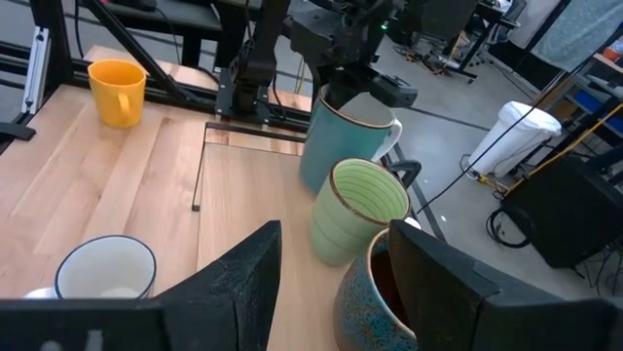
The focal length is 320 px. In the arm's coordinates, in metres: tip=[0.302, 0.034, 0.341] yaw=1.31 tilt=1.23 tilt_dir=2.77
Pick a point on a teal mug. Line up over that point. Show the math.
Teal mug: pixel (340, 136)
Spot straight below the gripper: below the picture
Offset right in the picture ≈ 0.055 m
Offset up in the picture ≈ 0.225 m
Picture right, in the arm's axes = (cos(yaw), sin(yaw)) = (cos(1.31), sin(1.31)) = (0.258, 0.966)
Picture up, in the arm's axes = (-sin(yaw), cos(yaw)) = (-0.966, 0.258)
Move = offset right * picture right + offset up * picture up = 0.055 * (0.258, 0.966) + 0.225 * (-0.966, 0.258) = (-0.203, 0.111) m
New position = tip + move = (0.302, 0.034) + (-0.203, 0.111) = (0.099, 0.145) m
Distance to move = sqrt((-0.203)^2 + 0.111^2) = 0.231 m
Already lined up (within 0.02 m)? 0.231 >= 0.02, so no
